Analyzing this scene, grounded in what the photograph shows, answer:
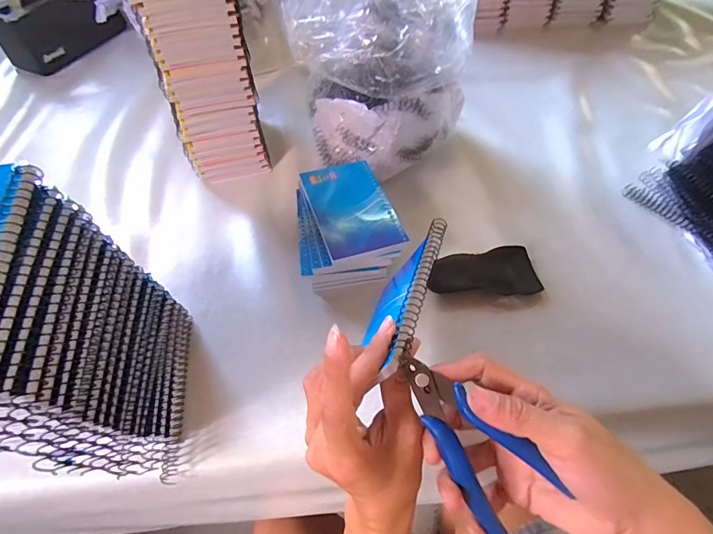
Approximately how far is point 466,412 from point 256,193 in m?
0.397

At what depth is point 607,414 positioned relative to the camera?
379mm

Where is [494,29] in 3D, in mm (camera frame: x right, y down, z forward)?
(263, -455, 793)

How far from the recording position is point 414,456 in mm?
249

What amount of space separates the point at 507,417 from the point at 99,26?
2.919 ft

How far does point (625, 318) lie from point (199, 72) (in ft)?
1.693

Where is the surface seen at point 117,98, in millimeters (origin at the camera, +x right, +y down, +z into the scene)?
(-380, -268, 659)

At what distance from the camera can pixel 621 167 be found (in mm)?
562

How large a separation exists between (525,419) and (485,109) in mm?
540

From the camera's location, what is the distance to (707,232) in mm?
465

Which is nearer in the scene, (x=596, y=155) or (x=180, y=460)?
(x=180, y=460)

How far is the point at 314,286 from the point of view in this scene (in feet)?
1.469

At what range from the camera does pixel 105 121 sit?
0.629 meters

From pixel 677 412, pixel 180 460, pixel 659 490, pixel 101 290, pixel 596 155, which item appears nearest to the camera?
pixel 659 490

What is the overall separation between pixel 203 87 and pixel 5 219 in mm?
294

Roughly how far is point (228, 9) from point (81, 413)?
374 millimetres

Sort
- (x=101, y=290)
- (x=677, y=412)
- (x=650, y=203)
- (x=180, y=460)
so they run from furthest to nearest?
(x=650, y=203) > (x=677, y=412) > (x=180, y=460) > (x=101, y=290)

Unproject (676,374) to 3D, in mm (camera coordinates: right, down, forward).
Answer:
(303, 102, 393)

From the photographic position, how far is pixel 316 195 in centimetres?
45.2

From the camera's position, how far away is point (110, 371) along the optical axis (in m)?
0.278

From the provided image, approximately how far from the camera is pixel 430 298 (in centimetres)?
43.6

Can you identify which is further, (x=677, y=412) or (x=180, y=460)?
(x=677, y=412)

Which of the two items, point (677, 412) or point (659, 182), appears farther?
point (659, 182)
